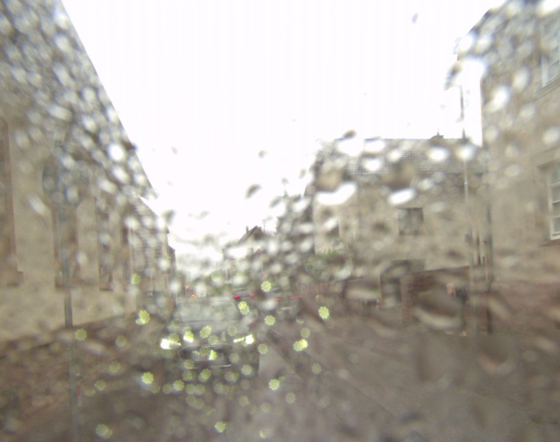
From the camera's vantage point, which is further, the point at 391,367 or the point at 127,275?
the point at 127,275

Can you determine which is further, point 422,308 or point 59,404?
point 422,308

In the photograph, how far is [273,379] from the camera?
757 cm

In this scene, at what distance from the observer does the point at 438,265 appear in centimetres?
2137

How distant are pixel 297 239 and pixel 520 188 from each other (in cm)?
2027

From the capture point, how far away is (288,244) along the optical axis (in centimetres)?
2873

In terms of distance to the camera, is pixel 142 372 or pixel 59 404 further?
pixel 142 372

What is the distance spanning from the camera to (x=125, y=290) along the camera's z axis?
479 inches

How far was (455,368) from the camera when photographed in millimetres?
7428

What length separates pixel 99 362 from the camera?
8645 mm

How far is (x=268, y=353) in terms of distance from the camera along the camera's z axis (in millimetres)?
10814

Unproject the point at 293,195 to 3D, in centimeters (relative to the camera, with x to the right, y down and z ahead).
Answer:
(87, -161, 3047)

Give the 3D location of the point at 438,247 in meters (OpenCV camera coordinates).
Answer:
(7.83, 1.38, 21.54)

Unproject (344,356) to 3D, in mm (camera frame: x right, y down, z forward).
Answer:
(1469, 3098, 9484)

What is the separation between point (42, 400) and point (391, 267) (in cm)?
1788

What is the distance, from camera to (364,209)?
69.1 ft

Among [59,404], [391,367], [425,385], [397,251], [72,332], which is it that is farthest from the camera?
[397,251]

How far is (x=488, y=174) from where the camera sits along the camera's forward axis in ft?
34.5

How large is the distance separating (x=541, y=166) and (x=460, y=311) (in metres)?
3.56

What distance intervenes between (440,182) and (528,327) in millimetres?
14128

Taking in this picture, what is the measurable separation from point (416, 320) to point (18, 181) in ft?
37.6

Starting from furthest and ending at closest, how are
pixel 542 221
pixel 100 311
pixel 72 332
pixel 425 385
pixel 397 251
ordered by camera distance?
pixel 397 251 → pixel 100 311 → pixel 542 221 → pixel 72 332 → pixel 425 385

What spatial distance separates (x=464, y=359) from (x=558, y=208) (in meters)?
3.45
